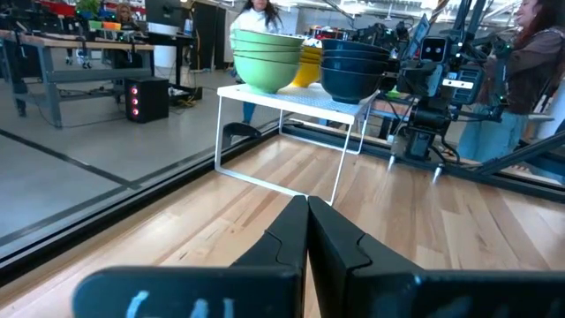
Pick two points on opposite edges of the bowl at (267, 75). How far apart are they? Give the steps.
Real size ~ 9.2 cm
Edge pixels: (238, 72), (292, 79)
Apparent size = sqrt((292 - 238)**2 + (79 - 72)**2) = 54 px
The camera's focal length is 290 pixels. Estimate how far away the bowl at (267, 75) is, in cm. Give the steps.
Depth = focal length * real size / apparent size = 290 * 9.2 / 54 = 49.4 cm
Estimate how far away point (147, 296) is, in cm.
3.5
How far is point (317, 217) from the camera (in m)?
0.085
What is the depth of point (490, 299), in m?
0.036
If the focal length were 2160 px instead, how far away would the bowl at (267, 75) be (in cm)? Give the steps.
Depth = focal length * real size / apparent size = 2160 * 9.2 / 54 = 368.0 cm
